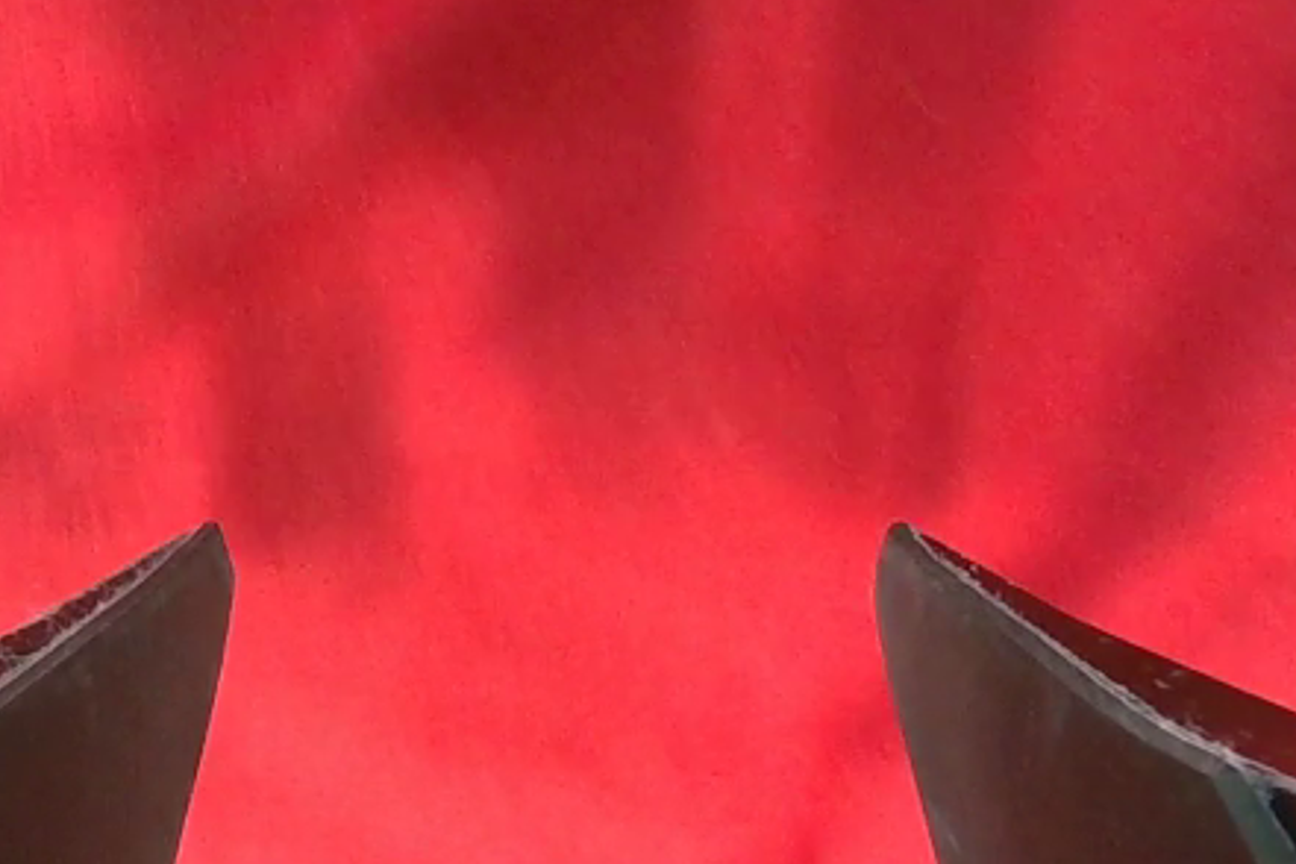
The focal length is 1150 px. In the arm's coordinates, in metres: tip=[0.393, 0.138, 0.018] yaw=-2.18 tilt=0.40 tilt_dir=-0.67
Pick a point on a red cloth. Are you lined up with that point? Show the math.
Red cloth: at (548, 157)
Spot straight below the gripper: (548, 517)
Offset right in the image: about 0.001 m
Offset up in the image: about 0.051 m
Image right, in the arm's axes = (cos(yaw), sin(yaw)) = (cos(-2.18), sin(-2.18)) = (-0.572, -0.820)
Image up, in the arm's axes = (-sin(yaw), cos(yaw)) = (0.820, -0.572)
Move = offset right * image right + offset up * image up = 0.001 * (-0.572, -0.820) + 0.051 * (0.820, -0.572) = (0.041, -0.030) m
Goal = tip + move = (0.393, 0.138) + (0.041, -0.030) = (0.434, 0.108) m
Length of the move = sqrt(0.041^2 + (-0.030)^2) = 0.051 m
Lined up (within 0.02 m)? 0.051 >= 0.02, so no
